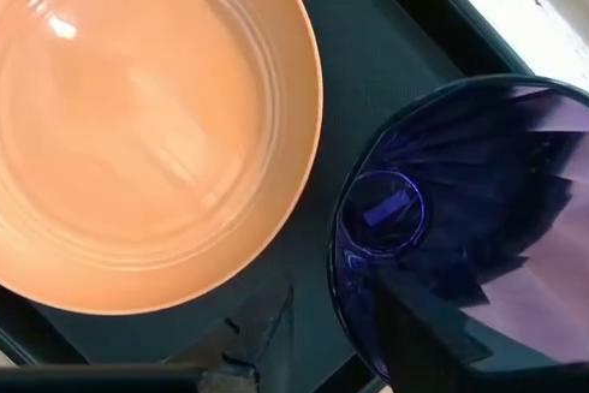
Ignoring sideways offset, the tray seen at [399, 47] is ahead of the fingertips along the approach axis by 18 centimetres.
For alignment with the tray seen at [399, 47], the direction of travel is right.
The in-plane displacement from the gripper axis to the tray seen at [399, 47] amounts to 5 centimetres right and 7 centimetres up.
